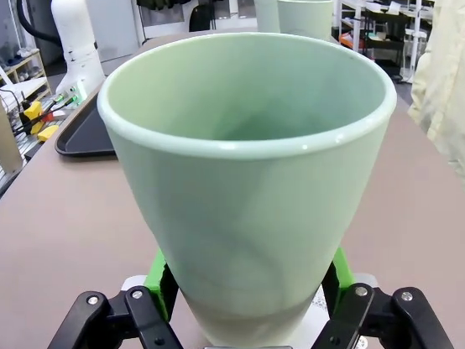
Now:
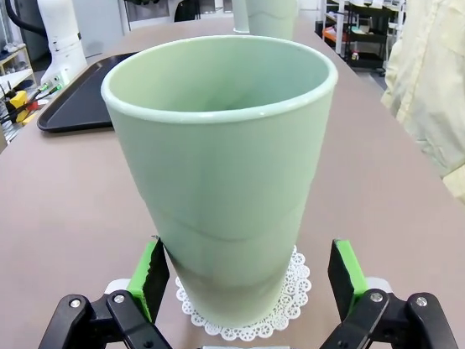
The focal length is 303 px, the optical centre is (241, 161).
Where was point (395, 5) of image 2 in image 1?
[412, 11]
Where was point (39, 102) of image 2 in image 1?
[54, 114]
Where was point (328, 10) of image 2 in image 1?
[344, 16]
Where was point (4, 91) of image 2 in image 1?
[18, 101]
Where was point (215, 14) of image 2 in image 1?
[230, 20]
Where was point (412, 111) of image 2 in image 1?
[443, 130]
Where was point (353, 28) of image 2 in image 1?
[370, 35]
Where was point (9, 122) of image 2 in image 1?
[23, 133]
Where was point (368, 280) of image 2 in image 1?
on the gripper
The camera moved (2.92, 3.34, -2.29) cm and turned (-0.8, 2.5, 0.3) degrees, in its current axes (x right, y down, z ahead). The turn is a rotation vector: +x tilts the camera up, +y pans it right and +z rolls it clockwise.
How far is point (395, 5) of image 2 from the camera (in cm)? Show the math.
Same point in image 1: (412, 11)
Lens distortion: too large to triangulate
Depth by eye ≈ 249.5 cm
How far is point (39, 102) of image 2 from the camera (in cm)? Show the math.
Same point in image 1: (54, 114)
Lens distortion: too large to triangulate
Depth by eye ≈ 80.2 cm
